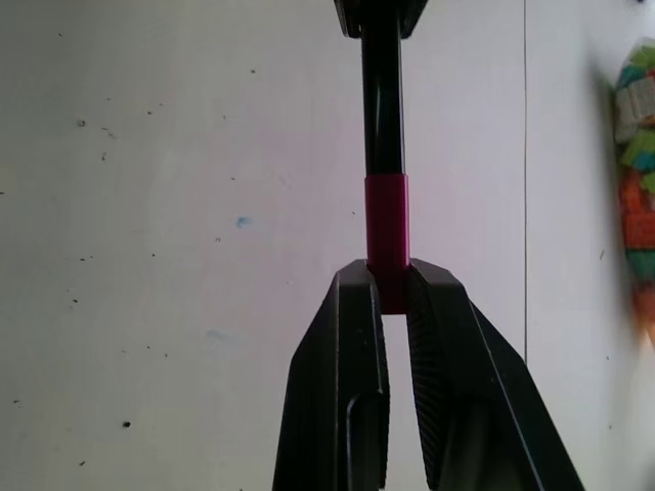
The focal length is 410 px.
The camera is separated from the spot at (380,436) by 2.4 inches.
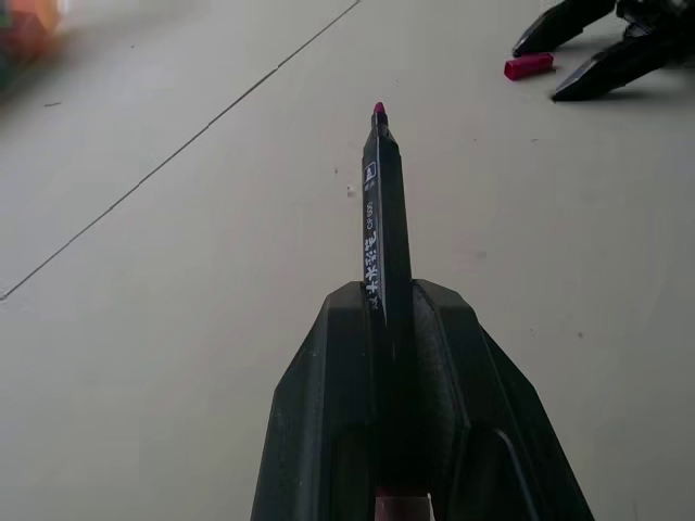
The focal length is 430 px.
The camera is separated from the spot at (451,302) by 3.0 inches.
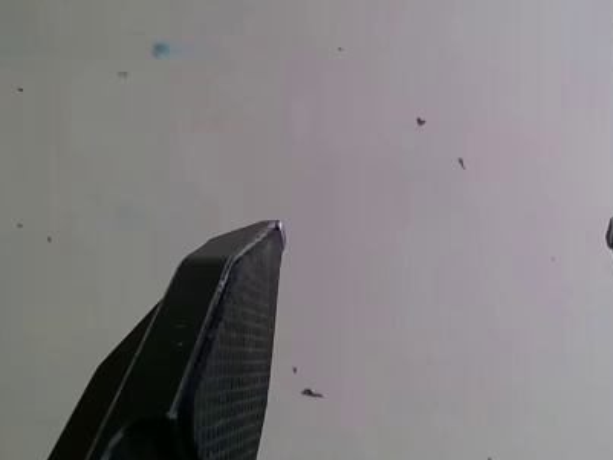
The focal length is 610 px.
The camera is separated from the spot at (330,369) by 6.2 inches.
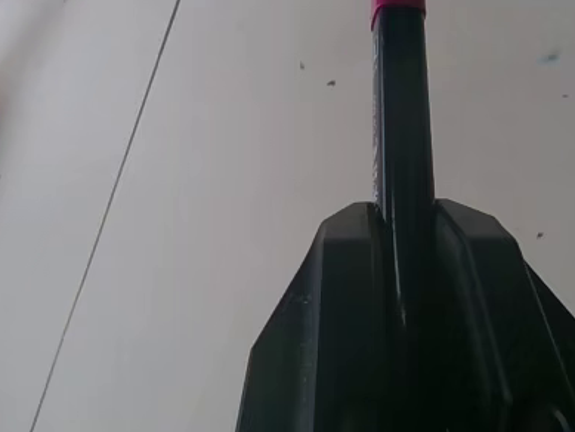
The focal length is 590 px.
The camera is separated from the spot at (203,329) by 7.3 inches.
